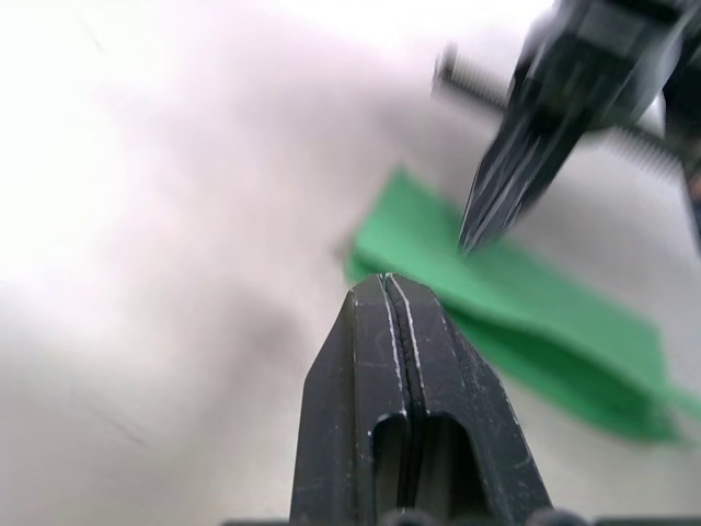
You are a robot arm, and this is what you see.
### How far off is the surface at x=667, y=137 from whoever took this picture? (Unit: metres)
The camera is 0.161 metres from the surface at x=667, y=137.

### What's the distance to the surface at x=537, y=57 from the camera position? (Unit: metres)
Its depth is about 0.166 metres.

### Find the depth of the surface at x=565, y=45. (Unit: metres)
Maybe 0.156 metres.

